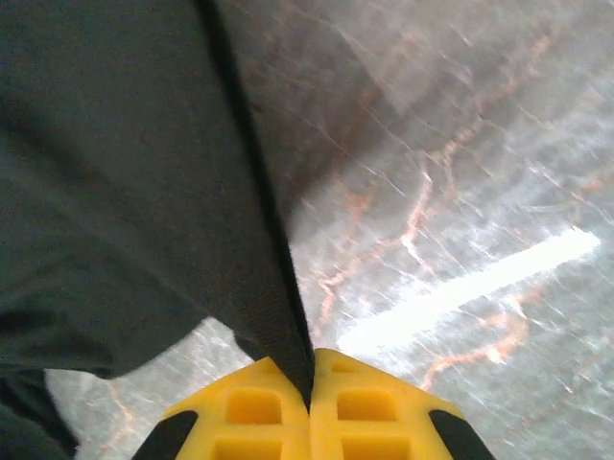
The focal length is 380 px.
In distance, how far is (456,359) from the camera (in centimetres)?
17.4

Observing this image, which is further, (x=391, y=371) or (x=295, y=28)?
(x=391, y=371)

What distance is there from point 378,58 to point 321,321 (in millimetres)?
127

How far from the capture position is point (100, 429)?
326mm

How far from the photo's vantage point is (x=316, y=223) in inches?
6.95

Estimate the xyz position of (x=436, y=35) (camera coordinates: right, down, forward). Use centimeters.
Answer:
(4.5, -6.8, 13.3)

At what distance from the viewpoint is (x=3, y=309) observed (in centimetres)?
27.0

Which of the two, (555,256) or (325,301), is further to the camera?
(325,301)

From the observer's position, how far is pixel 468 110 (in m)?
0.137

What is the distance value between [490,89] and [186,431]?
5.43 inches

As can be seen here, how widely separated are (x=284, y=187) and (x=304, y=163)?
1.6 cm

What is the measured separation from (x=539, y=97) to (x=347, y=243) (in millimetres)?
93

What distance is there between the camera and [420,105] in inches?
5.61

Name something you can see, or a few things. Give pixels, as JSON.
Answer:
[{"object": "t-shirt", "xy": [145, 192]}]

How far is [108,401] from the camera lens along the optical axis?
30.3 cm

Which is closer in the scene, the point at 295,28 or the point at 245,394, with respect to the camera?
the point at 245,394

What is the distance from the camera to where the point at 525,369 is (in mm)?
163

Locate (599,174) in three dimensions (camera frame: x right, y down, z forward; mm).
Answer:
(100, -18, 129)
